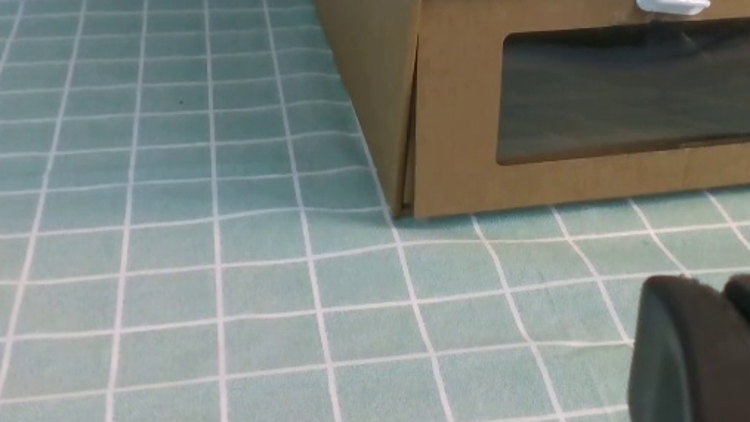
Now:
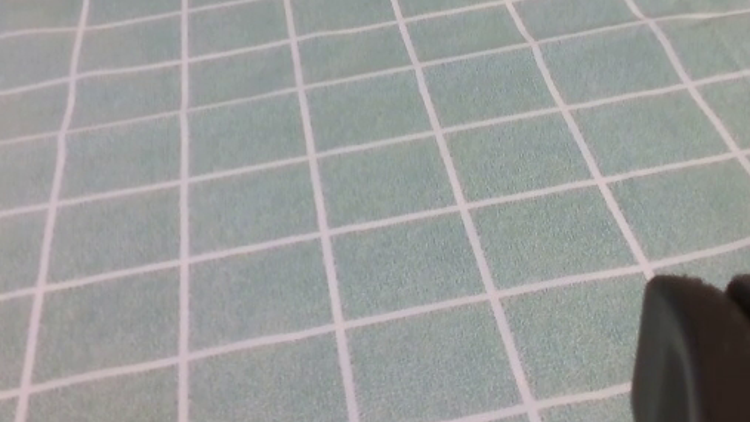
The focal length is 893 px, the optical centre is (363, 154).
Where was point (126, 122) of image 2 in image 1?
[55, 395]
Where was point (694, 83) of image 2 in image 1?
[564, 415]
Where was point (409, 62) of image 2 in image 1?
[322, 360]
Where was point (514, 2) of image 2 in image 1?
[419, 304]
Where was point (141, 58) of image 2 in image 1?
[76, 323]
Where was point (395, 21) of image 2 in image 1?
[314, 310]
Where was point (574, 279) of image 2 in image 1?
out of view
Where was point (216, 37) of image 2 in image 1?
[150, 308]
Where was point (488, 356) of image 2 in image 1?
out of view
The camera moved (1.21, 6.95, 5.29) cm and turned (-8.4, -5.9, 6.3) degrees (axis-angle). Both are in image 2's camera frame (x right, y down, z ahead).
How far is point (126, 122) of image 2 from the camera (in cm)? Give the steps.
Same point in image 1: (55, 395)
Lens distortion: small
With the camera's turn undone = (55, 395) rotated by (8.4, 5.9, -6.3) degrees = (182, 280)
Shift in y = 280 - 122 = 158 px
Pixels from centre = 280 - 154 = 126 px
Depth = (focal length * move down - pixels from centre * move ahead) / shift = (893 * 6.95 - 126 * 5.29) / 158 = (6206.35 - 666.54) / 158 = 5539.81 / 158 = 35.1 cm
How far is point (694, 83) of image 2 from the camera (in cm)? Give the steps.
Same point in image 1: (564, 415)
Lens distortion: small
With the camera's turn undone = (564, 415) rotated by (8.4, 5.9, -6.3) degrees = (676, 255)
Shift in y = 255 - 83 = 172 px
Pixels from centre = 255 - 154 = 101 px
Depth = (focal length * move down - pixels from centre * move ahead) / shift = (893 * 6.95 - 101 * 5.29) / 172 = (6206.35 - 534.29) / 172 = 5672.06 / 172 = 33.0 cm
